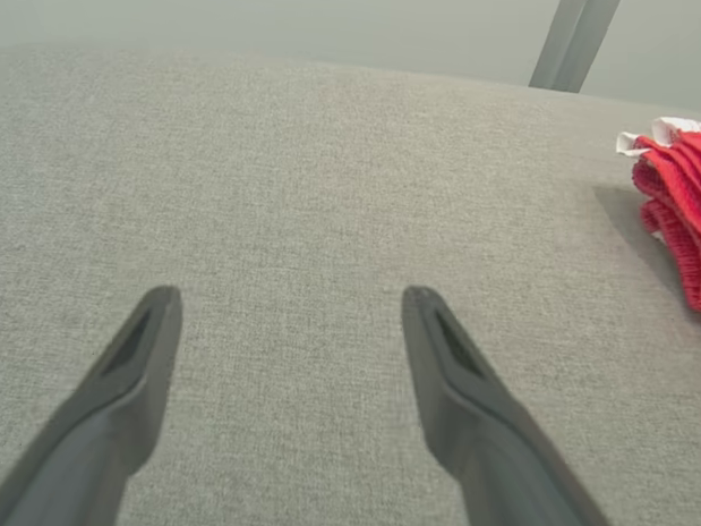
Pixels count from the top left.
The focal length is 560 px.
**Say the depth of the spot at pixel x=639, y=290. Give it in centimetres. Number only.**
27.4

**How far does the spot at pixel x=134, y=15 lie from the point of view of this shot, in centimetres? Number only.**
70.6

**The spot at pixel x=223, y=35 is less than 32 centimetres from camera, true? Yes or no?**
no

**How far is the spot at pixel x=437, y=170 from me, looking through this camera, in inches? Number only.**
12.9

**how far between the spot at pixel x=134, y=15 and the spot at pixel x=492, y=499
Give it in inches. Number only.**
31.1

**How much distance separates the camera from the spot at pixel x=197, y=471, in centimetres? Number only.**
17.6

